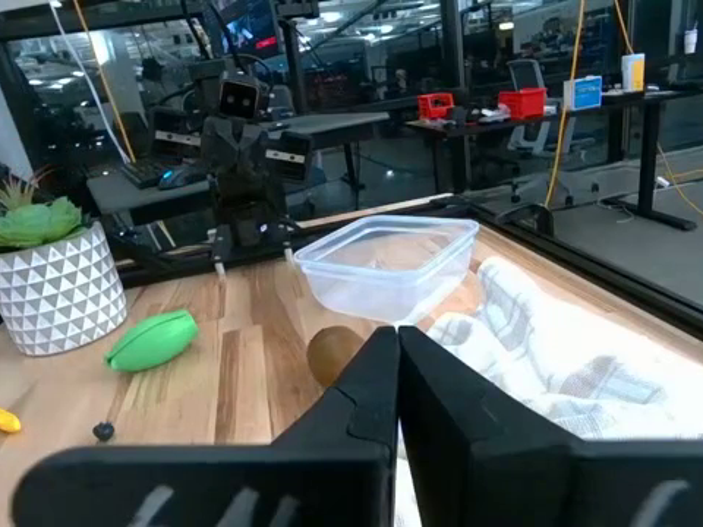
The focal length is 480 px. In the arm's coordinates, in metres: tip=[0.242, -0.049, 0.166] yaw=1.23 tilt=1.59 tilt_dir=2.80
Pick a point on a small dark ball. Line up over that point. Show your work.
Small dark ball: pixel (104, 431)
Where the gripper would land: below the image
Gap right in the image ~ -0.240 m
Gap up in the image ~ 0.217 m
Image right, in the arm's axes = (cos(yaw), sin(yaw)) = (cos(1.23), sin(1.23)) = (0.334, 0.942)
Image up, in the arm's axes = (-sin(yaw), cos(yaw)) = (-0.942, 0.334)
Move = gap right * image right + gap up * image up = -0.240 * (0.334, 0.942) + 0.217 * (-0.942, 0.334) = (-0.285, -0.154) m
Goal = tip + move = (0.242, -0.049) + (-0.285, -0.154) = (-0.043, -0.203) m
Length of the move = sqrt((-0.285)**2 + (-0.154)**2) = 0.324 m
Lined up before moving (within 0.02 m)? 0.324 >= 0.02, so no
